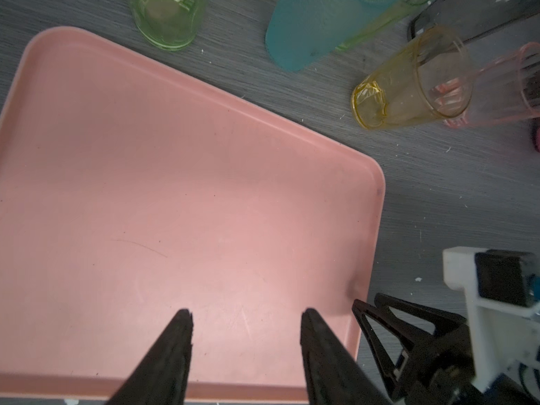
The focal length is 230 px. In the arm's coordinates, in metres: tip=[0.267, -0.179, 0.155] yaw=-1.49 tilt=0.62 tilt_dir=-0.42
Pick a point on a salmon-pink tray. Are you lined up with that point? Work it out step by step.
Salmon-pink tray: pixel (153, 198)
Where the gripper would land, going straight down: (194, 256)
Gap right in the image ≈ -0.039 m
Gap up in the image ≈ 0.053 m
Image right, in the arm's axes = (cos(yaw), sin(yaw)) = (cos(-1.49), sin(-1.49)) = (0.081, -0.997)
Image up, in the arm's axes = (-sin(yaw), cos(yaw)) = (0.997, 0.081)
Move = gap right × image right + gap up × image up = -0.039 × (0.081, -0.997) + 0.053 × (0.997, 0.081) = (0.050, 0.043) m
Goal = tip + move = (0.267, -0.179) + (0.050, 0.043) = (0.317, -0.136) m
Length of the move = √(0.050² + 0.043²) = 0.066 m
Lined up (within 0.02 m)? 0.066 ≥ 0.02, so no
